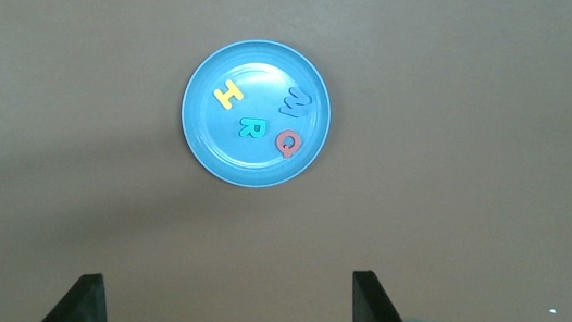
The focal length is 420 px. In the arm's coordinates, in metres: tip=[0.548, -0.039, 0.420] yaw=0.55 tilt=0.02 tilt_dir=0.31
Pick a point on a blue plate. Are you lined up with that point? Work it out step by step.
Blue plate: at (257, 103)
Spot straight below the gripper: (240, 131)
Error right in the picture ≈ 0.023 m
Error up in the picture ≈ 0.038 m
Picture right, in the arm's axes = (cos(yaw), sin(yaw)) = (cos(0.55), sin(0.55)) = (0.853, 0.523)
Picture up, in the arm's axes = (-sin(yaw), cos(yaw)) = (-0.523, 0.853)
Move = error right * picture right + error up * picture up = 0.023 * (0.853, 0.523) + 0.038 * (-0.523, 0.853) = (0.000, 0.044) m
Target = tip + move = (0.548, -0.039) + (0.000, 0.044) = (0.548, 0.005) m
Distance to move = sqrt(0.000^2 + 0.044^2) = 0.044 m
Lined up (within 0.02 m)? 0.044 >= 0.02, so no
